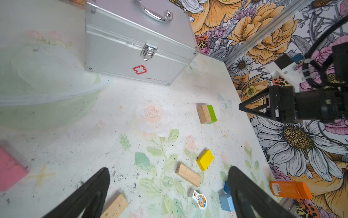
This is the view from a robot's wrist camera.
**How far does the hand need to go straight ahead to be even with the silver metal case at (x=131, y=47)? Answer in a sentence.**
The fingertips would draw level with the silver metal case at (x=131, y=47) after a forward move of 23.6 cm.

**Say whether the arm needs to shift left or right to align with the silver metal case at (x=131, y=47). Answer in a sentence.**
To grasp the silver metal case at (x=131, y=47), the jaws have to slide left.

